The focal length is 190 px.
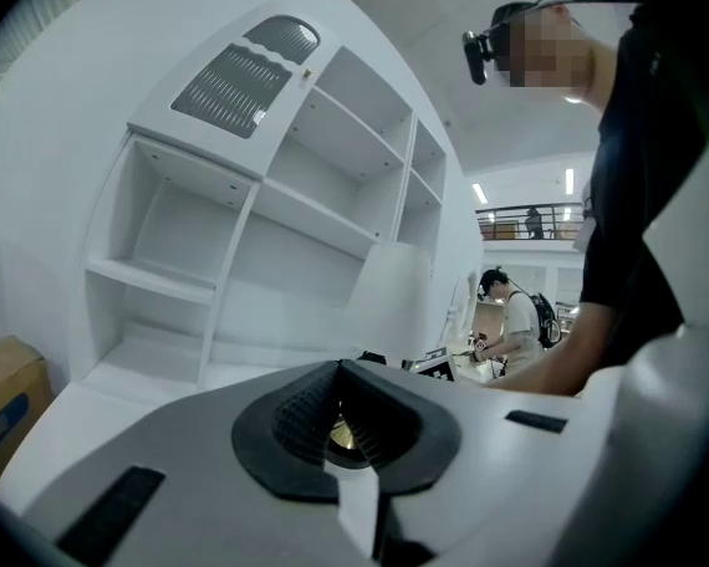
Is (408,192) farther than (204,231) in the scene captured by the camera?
Yes

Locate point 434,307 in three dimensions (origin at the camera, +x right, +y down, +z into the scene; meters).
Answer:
(0.604, 0.184, 1.364)

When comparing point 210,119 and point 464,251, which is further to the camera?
point 464,251

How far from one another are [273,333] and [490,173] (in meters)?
4.803

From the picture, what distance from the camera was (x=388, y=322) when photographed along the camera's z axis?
0.265 meters

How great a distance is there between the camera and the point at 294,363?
664 millimetres

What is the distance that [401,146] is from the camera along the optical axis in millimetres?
607

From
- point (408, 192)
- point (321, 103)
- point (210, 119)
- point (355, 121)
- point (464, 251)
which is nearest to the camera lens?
point (210, 119)

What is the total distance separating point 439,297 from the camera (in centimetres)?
139.9

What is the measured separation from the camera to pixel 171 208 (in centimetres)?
35.3

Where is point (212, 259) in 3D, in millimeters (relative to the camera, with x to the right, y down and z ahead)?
(-408, -68, 452)

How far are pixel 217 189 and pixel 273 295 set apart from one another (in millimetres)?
368

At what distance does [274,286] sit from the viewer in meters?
0.599

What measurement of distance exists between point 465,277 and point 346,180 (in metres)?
1.625

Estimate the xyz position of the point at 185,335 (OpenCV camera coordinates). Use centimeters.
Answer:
(-49.1, 15.9, 42.3)

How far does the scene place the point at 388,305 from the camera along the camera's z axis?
10.66 inches

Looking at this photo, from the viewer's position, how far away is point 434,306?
1353mm

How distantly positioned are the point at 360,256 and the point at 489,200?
15.072 ft

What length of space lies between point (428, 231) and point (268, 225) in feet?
2.187

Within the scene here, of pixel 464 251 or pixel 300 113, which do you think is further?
pixel 464 251

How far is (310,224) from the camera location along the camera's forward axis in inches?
20.69

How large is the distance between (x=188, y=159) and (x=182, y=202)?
22.0 centimetres

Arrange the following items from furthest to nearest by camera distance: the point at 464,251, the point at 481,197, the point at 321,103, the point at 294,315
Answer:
1. the point at 481,197
2. the point at 464,251
3. the point at 294,315
4. the point at 321,103
